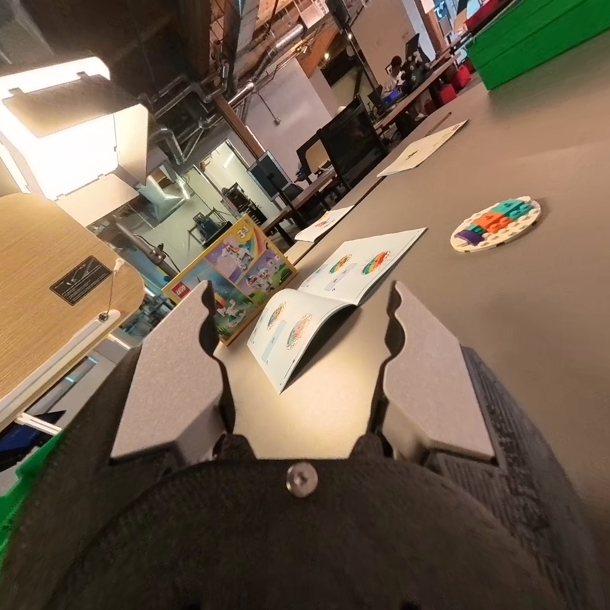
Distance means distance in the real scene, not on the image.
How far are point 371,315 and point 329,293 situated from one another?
0.10 m

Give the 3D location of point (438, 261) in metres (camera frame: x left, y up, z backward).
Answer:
(-0.123, 0.040, -0.236)

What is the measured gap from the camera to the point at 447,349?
8.7 centimetres

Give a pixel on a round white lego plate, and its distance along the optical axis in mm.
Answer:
(510,233), 196 mm

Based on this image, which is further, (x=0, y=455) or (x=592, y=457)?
(x=0, y=455)

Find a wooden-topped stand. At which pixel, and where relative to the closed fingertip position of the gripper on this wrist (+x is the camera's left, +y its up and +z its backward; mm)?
(49, 290), offset (362, 5, -210)

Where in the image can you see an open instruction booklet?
(333,297)

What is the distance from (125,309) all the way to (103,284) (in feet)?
0.16

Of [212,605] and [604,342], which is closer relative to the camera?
[212,605]

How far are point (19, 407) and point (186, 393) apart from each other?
1.459 ft

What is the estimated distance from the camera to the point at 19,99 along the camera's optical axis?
1.199 ft

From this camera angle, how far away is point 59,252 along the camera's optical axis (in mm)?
374

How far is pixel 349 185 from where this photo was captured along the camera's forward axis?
2179mm

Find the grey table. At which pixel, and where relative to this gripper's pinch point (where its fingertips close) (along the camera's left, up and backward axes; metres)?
[495,330], offset (-0.113, -0.030, 0.000)

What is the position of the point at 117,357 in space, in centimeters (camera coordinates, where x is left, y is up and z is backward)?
(337.3, -93.8, -459.3)

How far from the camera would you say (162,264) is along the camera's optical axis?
712mm

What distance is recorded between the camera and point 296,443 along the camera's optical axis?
189mm

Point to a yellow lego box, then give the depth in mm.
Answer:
[231,280], 445 mm

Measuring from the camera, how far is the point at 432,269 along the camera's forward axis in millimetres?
234

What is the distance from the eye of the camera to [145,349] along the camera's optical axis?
0.09 metres

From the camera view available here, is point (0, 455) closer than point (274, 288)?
No

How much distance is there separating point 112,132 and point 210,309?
59.6 centimetres
